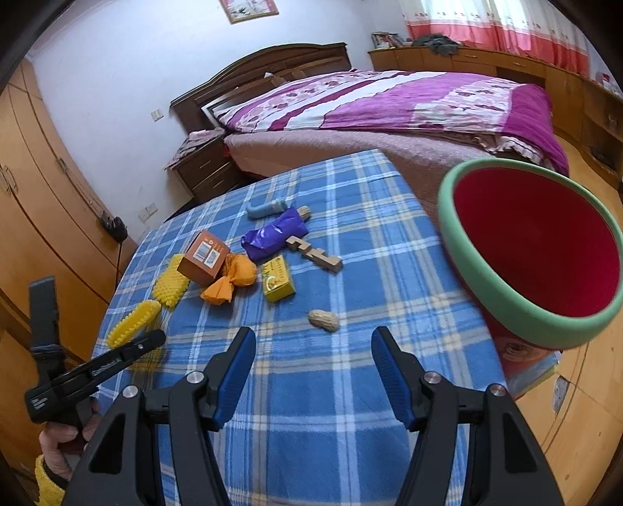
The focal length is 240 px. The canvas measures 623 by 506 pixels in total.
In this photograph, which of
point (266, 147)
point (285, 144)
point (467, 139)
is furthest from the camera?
point (266, 147)

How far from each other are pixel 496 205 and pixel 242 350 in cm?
34.1

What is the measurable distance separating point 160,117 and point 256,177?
3.392 ft

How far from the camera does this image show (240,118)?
1451 mm

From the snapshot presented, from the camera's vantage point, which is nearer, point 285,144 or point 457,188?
point 457,188

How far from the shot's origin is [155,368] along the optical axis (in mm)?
217

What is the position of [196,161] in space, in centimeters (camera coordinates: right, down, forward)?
(-83.1, -78.1, 144.4)

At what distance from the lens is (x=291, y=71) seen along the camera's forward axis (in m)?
1.71

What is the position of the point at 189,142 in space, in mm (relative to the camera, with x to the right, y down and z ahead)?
(-940, -980, 1458)

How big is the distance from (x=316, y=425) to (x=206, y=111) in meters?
2.10

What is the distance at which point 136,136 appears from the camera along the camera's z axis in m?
1.28

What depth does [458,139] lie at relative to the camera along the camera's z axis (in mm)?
489

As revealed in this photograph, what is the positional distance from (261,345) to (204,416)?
0.463 feet

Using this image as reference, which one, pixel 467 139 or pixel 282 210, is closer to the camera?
pixel 282 210

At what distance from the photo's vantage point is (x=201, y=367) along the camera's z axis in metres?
0.20

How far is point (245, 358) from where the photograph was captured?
101 millimetres

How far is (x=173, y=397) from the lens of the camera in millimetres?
63

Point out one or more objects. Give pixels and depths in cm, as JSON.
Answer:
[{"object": "bed", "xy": [389, 105], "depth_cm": 64.4}, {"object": "peanut", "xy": [324, 320], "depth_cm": 19.1}, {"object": "blue-grey tube", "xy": [269, 208], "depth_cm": 32.7}]
